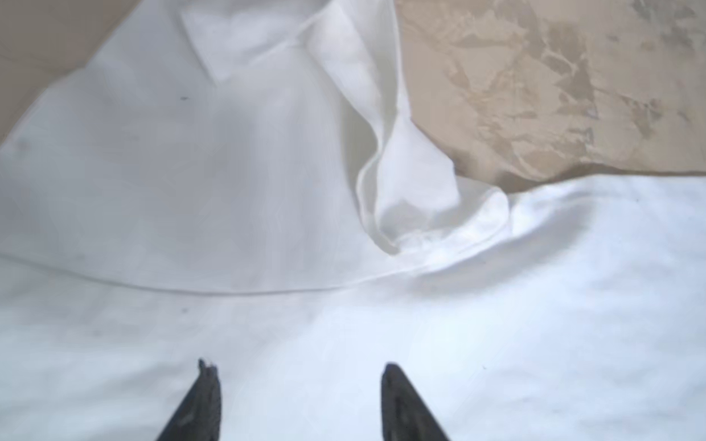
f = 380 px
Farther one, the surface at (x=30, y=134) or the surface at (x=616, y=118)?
the surface at (x=616, y=118)
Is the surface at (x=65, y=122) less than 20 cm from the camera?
yep
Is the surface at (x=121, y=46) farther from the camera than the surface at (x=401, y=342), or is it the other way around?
the surface at (x=401, y=342)
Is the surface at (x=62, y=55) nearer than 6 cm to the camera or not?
nope
